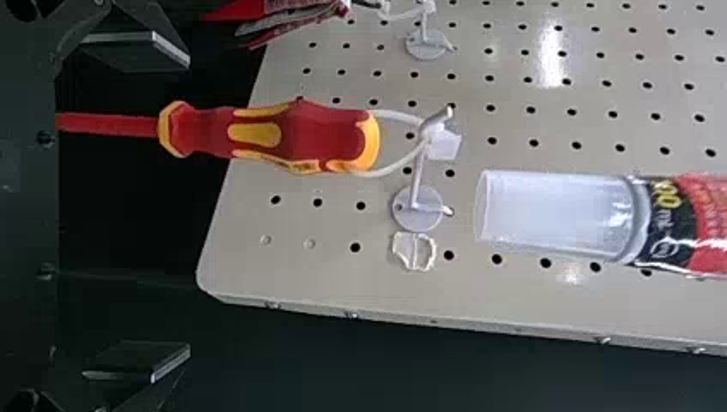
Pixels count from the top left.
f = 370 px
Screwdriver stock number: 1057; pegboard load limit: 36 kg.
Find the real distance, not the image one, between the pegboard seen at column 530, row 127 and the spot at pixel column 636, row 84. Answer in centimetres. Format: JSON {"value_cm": 9.4}
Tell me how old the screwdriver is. Can't tell from the photo.
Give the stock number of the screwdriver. 1057
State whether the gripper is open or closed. The gripper is open.
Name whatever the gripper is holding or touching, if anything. The gripper doesn't appear to be holding anything.
